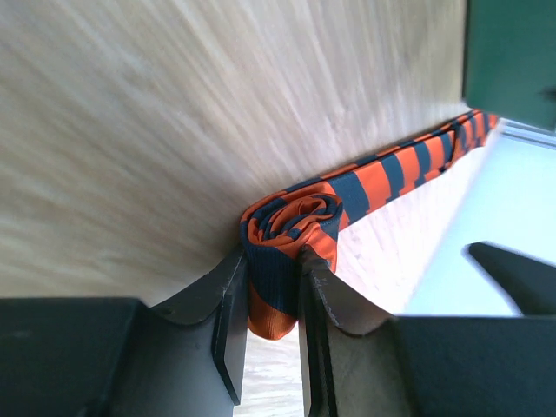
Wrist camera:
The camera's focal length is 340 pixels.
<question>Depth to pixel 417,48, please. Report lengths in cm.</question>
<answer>21.0 cm</answer>
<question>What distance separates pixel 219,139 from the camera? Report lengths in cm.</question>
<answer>11.6 cm</answer>
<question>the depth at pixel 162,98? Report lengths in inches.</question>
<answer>3.7 in</answer>
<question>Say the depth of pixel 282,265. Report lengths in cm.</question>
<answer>12.5 cm</answer>
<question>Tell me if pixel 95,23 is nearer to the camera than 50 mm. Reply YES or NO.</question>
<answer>NO</answer>
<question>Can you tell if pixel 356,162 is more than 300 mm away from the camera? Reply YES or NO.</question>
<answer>NO</answer>
